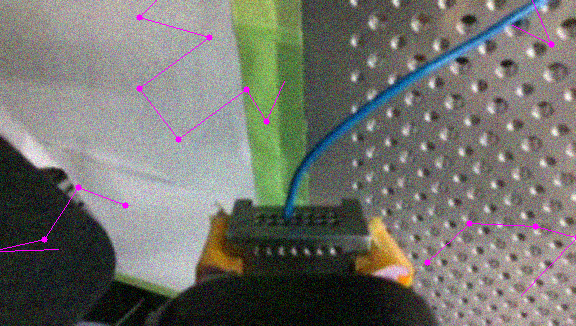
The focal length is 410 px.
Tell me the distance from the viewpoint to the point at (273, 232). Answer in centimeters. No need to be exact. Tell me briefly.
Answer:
Looks like 12 cm.
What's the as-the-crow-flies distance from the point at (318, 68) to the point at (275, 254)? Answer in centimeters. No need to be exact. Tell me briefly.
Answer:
Best guess: 14 cm.
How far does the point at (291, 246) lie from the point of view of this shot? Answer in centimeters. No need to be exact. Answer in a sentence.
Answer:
It's roughly 12 cm from the lens.
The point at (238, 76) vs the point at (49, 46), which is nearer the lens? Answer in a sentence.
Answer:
I'd say the point at (238, 76).
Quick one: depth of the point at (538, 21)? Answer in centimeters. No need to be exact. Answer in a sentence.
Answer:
It's about 17 cm away.
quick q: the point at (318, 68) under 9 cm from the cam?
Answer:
No
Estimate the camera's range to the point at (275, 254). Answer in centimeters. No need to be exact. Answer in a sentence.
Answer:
The point at (275, 254) sits about 12 cm away.
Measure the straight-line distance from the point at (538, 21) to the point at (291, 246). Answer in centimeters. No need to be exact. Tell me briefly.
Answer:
Just about 15 cm.
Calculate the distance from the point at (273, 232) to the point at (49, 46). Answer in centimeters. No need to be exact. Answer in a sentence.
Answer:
I get 29 cm.
